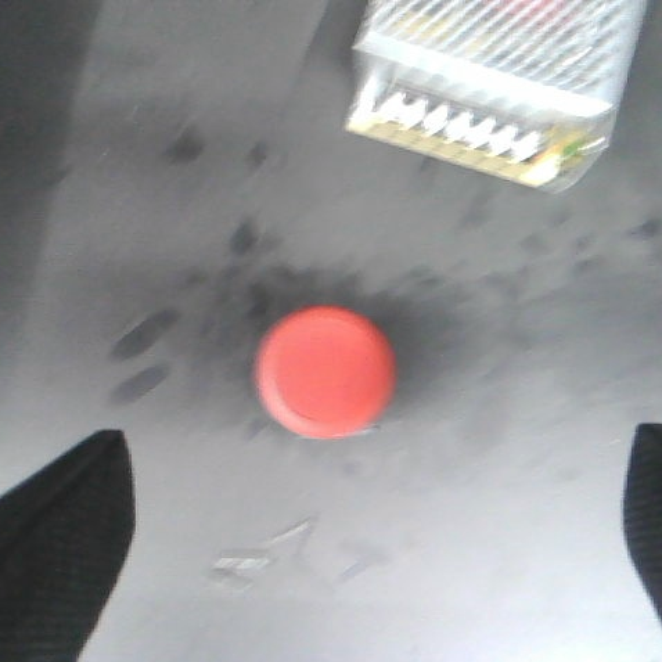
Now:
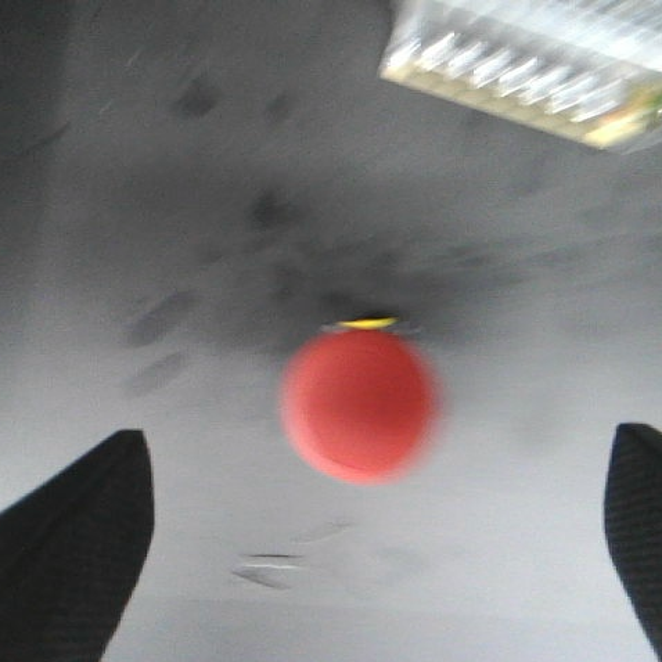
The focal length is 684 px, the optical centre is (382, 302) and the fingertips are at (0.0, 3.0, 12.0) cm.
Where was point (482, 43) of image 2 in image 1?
[429, 100]
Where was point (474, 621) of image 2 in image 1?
[431, 611]
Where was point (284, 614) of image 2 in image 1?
[257, 608]
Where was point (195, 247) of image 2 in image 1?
[179, 272]
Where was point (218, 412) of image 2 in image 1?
[195, 416]
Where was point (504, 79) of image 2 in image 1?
[449, 130]
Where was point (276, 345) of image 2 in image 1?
[251, 356]
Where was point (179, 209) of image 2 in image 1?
[166, 239]
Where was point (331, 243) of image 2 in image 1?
[301, 267]
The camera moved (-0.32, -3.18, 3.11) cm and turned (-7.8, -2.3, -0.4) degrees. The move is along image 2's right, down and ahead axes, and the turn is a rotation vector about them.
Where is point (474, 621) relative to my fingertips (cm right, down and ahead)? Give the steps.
In image 1: (431, 611)
Lens distortion: small
Without the rotation = (431, 611) rotated by (7.8, 2.3, 0.4) degrees = (454, 506)
Disparity in y = 506 − 621 = -115 px
Pixels from centre = 506 − 302 = 204 px
Depth = (focal length × move down − pixels from centre × move ahead) ÷ disparity = (684 × (-3.18) − 204 × 3.11) ÷ (-115) = (-2175.12 − 634.44) ÷ (-115) = -2809.56 ÷ (-115) = 24.4 cm
Right of the camera = (x − centre x) × depth ÷ focal length = (474 − 382) × 24.4 ÷ 684 = 3.3 cm
Down from the camera = (y − centre y) × depth ÷ focal length = (621 − 302) × 24.4 ÷ 684 = 11.4 cm
Offset = (right, down, depth) − fingertips = (3.3, 11.4, 24.4) − (0.0, 3.0, 12.0) = (3.3, 8.4, 12.4) cm
Would closing now pinch that exact spot? no
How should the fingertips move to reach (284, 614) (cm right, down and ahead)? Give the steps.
In image 1: (257, 608)
Lens distortion: small
Without the rotation = (257, 608) rotated by (7.8, 2.3, 0.4) degrees = (289, 500)
Disparity in y = 500 − 614 = -114 px
Pixels from centre = 500 − 302 = 198 px
Depth = (focal length × move down − pixels from centre × move ahead) ÷ disparity = (684 × (-3.18) − 198 × 3.11) ÷ (-114) = (-2175.12 − 615.78) ÷ (-114) = -2790.9 ÷ (-114) = 24.5 cm
Right of the camera = (x − centre x) × depth ÷ focal length = (284 − 382) × 24.5 ÷ 684 = -3.5 cm
Down from the camera = (y − centre y) × depth ÷ focal length = (614 − 302) × 24.5 ÷ 684 = 11.2 cm
Offset = (right, down, depth) − fingertips = (-3.5, 11.2, 24.5) − (0.0, 3.0, 12.0) = (-3.5, 8.2, 12.5) cm
Would closing now pinch that exact spot? no
